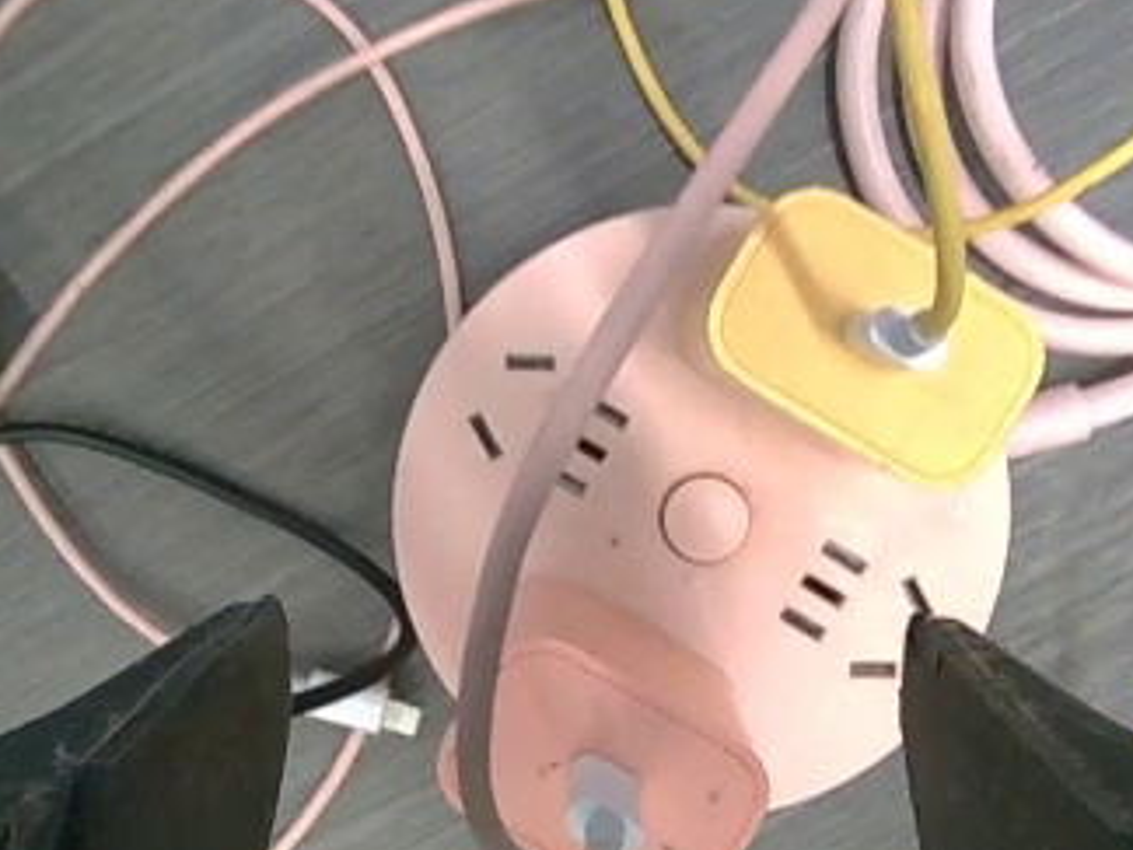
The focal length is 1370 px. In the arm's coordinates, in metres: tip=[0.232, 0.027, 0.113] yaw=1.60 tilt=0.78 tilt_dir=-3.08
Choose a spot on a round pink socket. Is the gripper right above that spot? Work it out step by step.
Round pink socket: pixel (701, 501)
Spot straight below the gripper: (612, 554)
Gap right in the image ≈ 0.014 m
Gap up in the image ≈ 0.009 m
Image right, in the arm's axes = (cos(yaw), sin(yaw)) = (cos(1.60), sin(1.60)) = (-0.029, 1.000)
Image up, in the arm's axes = (-sin(yaw), cos(yaw)) = (-1.000, -0.029)
Move = gap right * image right + gap up * image up = 0.014 * (-0.029, 1.000) + 0.009 * (-1.000, -0.029) = (-0.009, 0.014) m
Target = tip + move = (0.232, 0.027) + (-0.009, 0.014) = (0.223, 0.041) m
Length of the move = sqrt((-0.009)^2 + 0.014^2) = 0.017 m
Lined up (within 0.02 m)? 0.017 < 0.02, so yes
